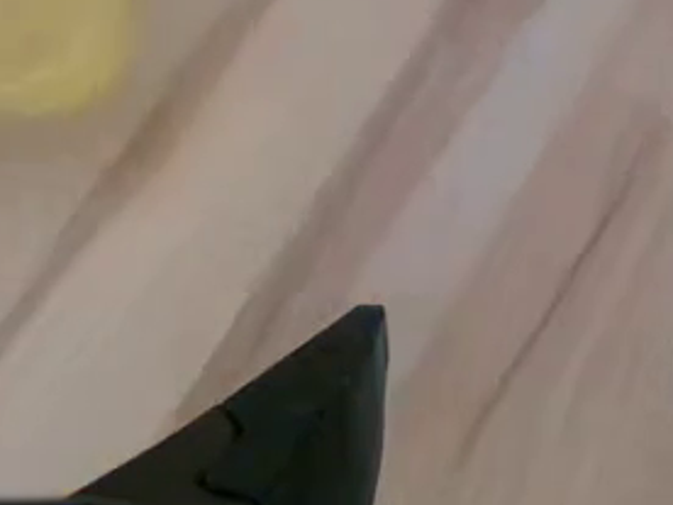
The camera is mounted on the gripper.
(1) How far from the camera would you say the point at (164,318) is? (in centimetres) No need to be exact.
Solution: 21 cm
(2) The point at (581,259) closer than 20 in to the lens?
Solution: yes
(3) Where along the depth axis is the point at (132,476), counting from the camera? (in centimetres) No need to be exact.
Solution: 7 cm
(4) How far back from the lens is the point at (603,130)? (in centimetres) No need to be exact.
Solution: 22 cm
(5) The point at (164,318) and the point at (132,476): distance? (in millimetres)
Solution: 141 mm
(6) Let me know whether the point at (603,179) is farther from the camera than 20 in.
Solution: no
